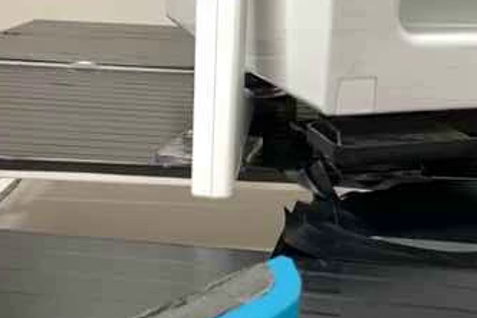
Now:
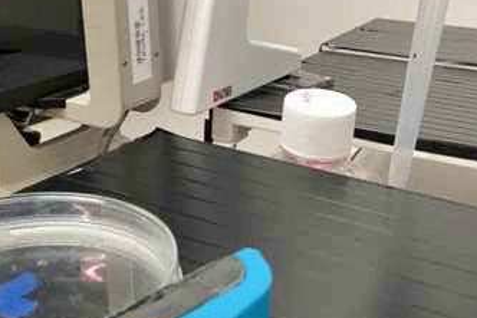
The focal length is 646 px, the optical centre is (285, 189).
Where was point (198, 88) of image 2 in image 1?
out of view
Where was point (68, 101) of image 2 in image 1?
out of view
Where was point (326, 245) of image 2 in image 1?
out of view
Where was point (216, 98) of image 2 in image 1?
out of view
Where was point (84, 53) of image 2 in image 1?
out of view
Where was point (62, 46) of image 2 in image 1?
out of view
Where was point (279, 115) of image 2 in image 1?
out of view
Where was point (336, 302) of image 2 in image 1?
out of view
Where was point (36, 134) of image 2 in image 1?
out of view
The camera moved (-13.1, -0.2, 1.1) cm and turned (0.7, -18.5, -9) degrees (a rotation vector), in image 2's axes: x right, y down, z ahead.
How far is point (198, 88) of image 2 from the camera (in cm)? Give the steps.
Match in image 1: out of view, so can't triangulate
Depth by eye ≈ 40.0 cm
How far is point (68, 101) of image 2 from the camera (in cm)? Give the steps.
Match in image 1: out of view, so can't triangulate
Depth by eye ≈ 39.5 cm
